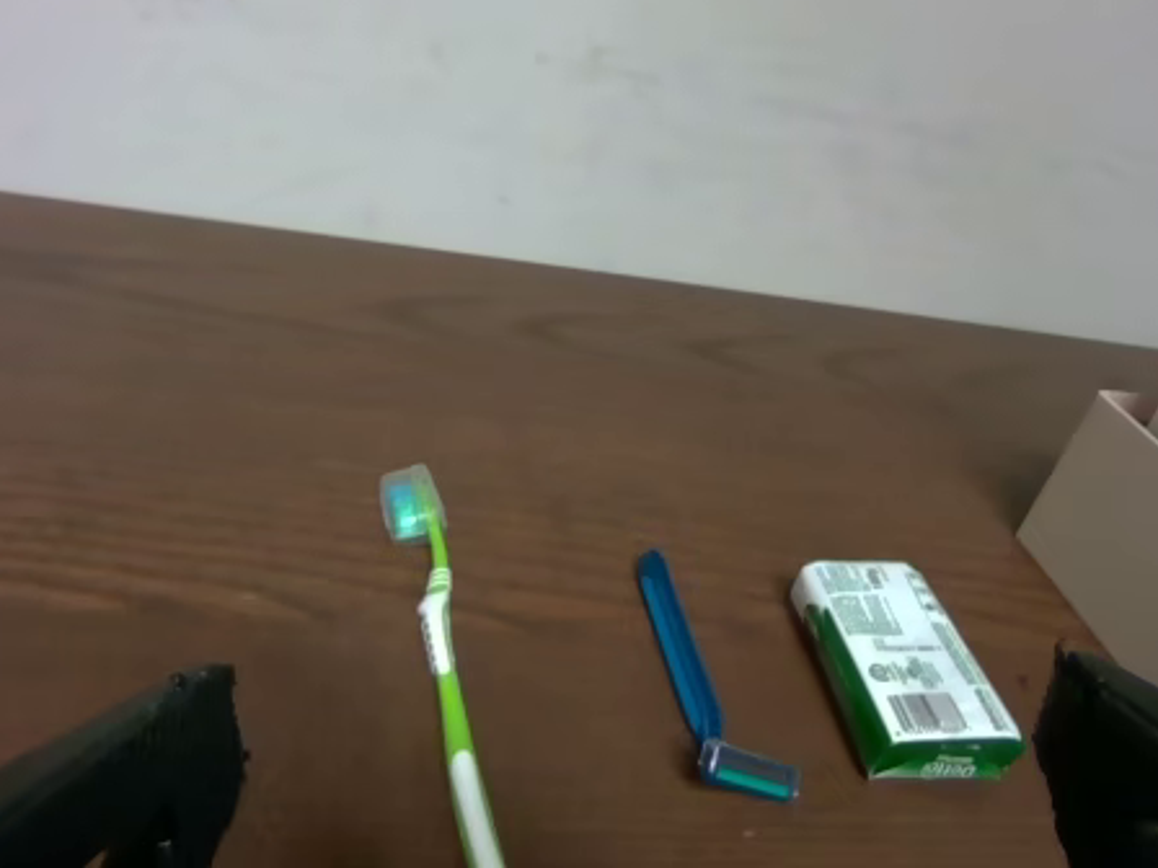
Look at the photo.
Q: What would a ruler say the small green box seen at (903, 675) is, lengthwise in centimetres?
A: 8.6cm
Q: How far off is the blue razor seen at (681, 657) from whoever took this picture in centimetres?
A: 31.5cm
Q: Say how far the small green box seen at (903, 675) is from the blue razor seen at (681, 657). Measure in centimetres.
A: 8.0cm
